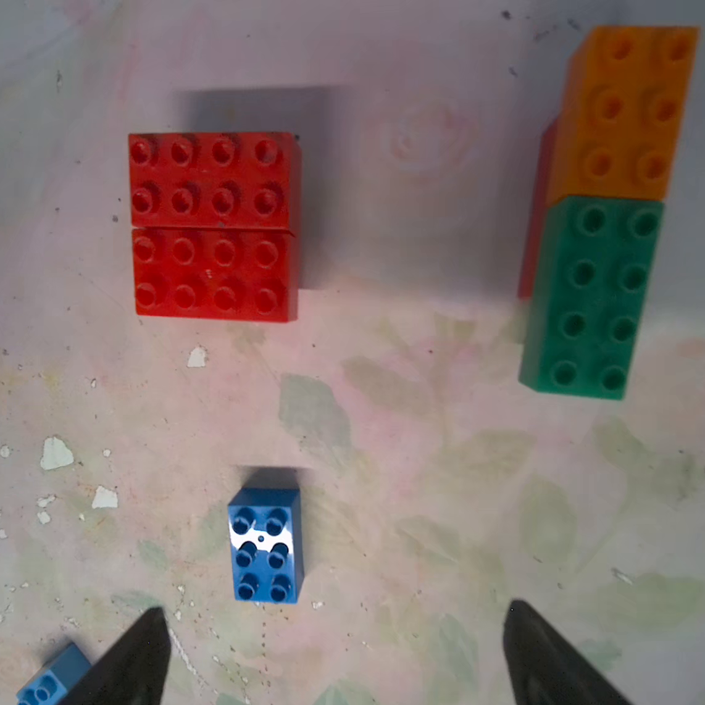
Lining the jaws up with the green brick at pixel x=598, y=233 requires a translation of 90 mm right and 68 mm up.
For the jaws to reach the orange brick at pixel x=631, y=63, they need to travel 96 mm right, 114 mm up and 100 mm forward.
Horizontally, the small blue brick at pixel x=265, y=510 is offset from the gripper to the left.
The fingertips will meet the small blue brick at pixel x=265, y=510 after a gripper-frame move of 30 mm left, 51 mm down and 89 mm forward.
